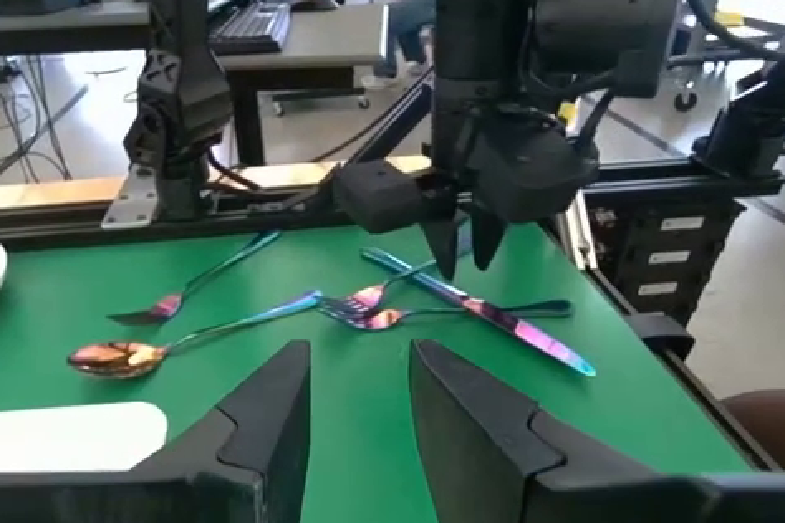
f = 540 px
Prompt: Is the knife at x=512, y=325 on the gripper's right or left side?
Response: Right

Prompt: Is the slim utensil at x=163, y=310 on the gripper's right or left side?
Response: Left

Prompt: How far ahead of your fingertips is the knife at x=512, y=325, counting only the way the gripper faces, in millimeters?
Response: Approximately 271 millimeters

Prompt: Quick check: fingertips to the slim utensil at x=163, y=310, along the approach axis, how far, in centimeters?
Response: Approximately 31.1 centimeters

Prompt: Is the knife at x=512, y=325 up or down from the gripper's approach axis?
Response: Down

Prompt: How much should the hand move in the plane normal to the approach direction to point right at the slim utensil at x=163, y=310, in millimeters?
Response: Left 143 millimeters, then down 126 millimeters

